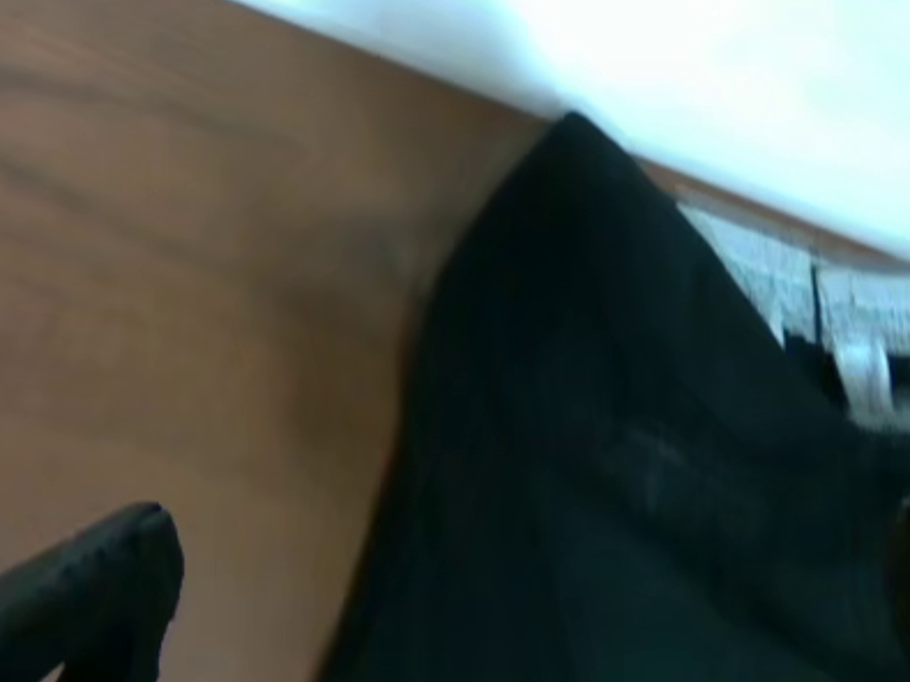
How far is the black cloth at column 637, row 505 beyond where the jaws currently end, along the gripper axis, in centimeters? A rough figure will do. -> The black cloth at column 637, row 505 is 17 centimeters ahead.
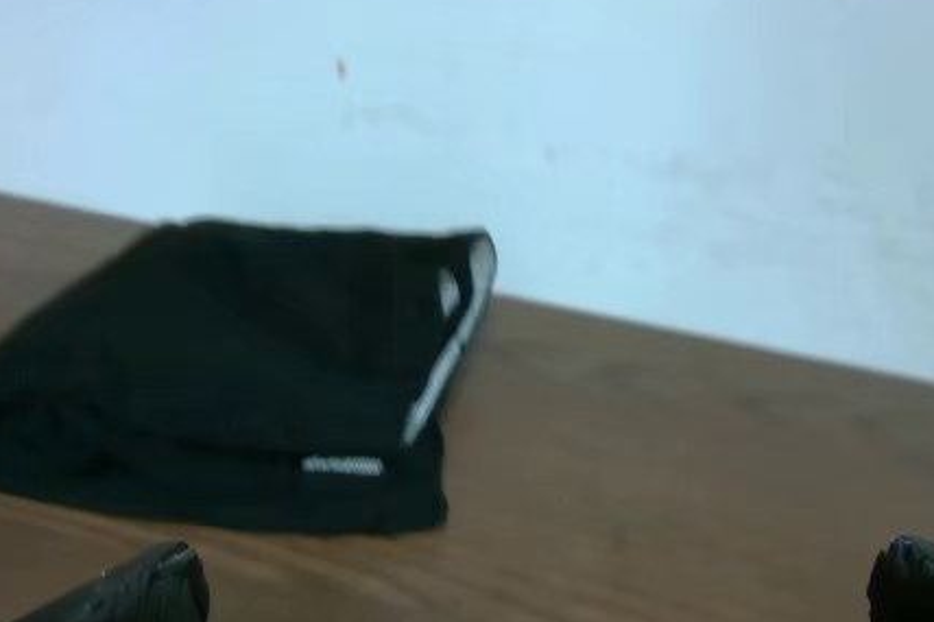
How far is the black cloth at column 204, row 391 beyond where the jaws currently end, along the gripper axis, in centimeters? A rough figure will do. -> The black cloth at column 204, row 391 is 24 centimeters ahead.
